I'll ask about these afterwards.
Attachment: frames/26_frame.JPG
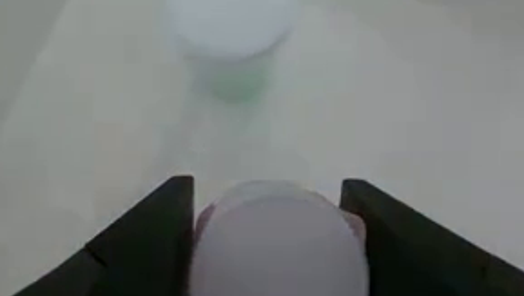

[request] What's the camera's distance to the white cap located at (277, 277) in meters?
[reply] roughly 0.087 m
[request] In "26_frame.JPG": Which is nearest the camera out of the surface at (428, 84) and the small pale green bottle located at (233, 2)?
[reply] the small pale green bottle located at (233, 2)
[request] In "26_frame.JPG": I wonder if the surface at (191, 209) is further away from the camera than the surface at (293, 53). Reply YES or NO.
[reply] NO
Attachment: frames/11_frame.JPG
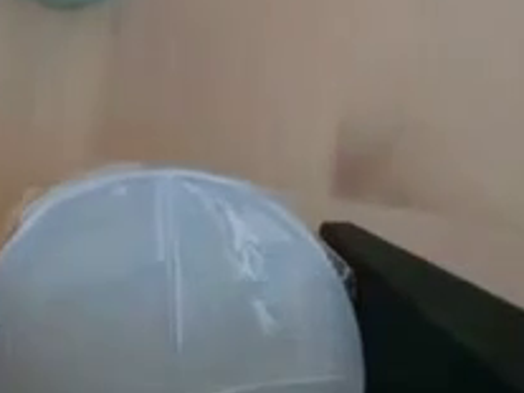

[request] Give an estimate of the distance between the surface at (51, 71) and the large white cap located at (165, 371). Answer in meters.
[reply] roughly 0.076 m
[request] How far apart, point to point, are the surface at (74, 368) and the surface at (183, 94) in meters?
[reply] roughly 0.075 m
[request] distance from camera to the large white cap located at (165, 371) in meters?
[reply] roughly 0.085 m
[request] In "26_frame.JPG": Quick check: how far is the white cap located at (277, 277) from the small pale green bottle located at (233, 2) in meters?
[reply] roughly 0.053 m
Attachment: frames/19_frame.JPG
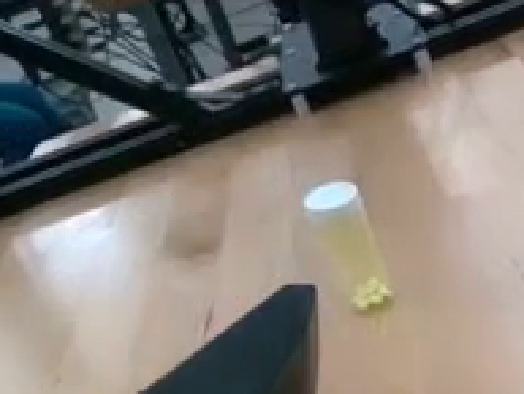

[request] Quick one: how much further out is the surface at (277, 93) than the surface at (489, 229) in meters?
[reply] roughly 0.268 m
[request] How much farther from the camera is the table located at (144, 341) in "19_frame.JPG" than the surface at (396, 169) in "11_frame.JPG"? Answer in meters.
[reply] 0.306 m
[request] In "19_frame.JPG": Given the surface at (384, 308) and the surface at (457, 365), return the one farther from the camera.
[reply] the surface at (384, 308)
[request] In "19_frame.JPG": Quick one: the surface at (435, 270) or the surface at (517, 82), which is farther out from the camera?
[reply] the surface at (517, 82)
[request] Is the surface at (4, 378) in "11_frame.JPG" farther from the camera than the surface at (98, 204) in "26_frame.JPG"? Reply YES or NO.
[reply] NO
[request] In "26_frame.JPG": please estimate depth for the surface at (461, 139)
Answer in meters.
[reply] roughly 0.175 m
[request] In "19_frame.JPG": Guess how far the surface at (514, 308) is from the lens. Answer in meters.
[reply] roughly 0.358 m
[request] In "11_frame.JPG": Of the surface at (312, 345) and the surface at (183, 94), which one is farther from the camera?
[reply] the surface at (183, 94)
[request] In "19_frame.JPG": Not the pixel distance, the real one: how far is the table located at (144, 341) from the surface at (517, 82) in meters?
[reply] roughly 0.291 m
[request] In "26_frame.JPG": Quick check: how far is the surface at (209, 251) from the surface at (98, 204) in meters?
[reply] roughly 0.090 m
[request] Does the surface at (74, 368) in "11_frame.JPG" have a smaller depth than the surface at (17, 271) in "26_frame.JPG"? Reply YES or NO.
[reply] YES
